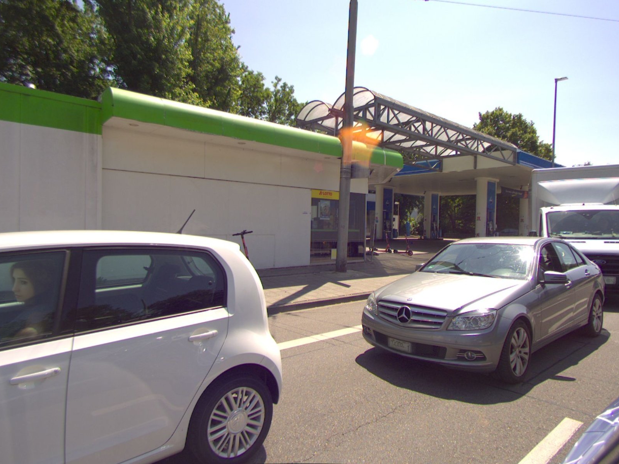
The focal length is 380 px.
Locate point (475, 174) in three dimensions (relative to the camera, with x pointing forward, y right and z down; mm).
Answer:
(26203, 11206, -3725)

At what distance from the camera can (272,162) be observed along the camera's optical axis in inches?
443

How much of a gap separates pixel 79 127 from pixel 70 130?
0.19 metres

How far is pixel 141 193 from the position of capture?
8.86m

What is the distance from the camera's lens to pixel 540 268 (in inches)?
197

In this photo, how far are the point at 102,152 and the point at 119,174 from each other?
556mm

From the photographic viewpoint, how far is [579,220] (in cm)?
1005

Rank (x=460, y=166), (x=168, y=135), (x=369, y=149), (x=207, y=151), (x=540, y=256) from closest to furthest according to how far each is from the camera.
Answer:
(x=540, y=256) < (x=168, y=135) < (x=207, y=151) < (x=369, y=149) < (x=460, y=166)

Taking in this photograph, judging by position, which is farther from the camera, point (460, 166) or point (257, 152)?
point (460, 166)

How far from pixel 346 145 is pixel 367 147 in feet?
3.62

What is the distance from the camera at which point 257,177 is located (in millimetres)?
10898

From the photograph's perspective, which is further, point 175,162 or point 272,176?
point 272,176

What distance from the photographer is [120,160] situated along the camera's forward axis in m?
8.49

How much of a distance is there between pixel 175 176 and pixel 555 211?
947 cm

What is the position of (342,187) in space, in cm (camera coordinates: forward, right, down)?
(1151, 99, -127)

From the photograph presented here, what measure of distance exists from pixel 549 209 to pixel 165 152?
9.61m

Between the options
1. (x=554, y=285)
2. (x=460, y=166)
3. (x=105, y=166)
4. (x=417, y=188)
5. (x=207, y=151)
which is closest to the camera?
(x=554, y=285)

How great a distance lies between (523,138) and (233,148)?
161 ft

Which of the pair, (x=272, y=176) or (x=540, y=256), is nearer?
(x=540, y=256)

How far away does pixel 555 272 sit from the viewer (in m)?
5.23

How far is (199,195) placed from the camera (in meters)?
9.81

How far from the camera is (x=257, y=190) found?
35.9 ft

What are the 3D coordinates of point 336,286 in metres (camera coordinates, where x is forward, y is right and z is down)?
(9.51, 0.65, 1.29)
